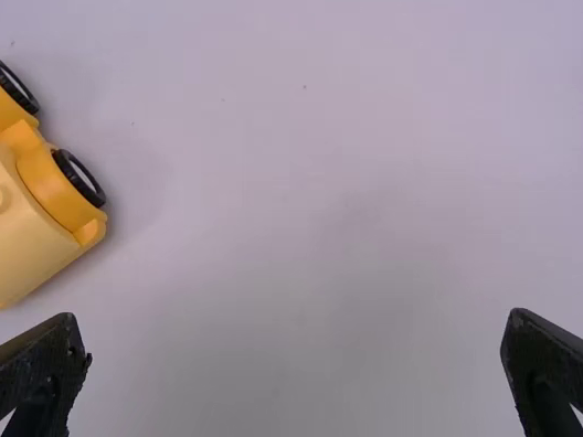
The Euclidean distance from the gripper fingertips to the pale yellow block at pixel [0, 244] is 105 mm.
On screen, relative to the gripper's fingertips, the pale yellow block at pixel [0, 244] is higher.
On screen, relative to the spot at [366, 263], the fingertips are lower.
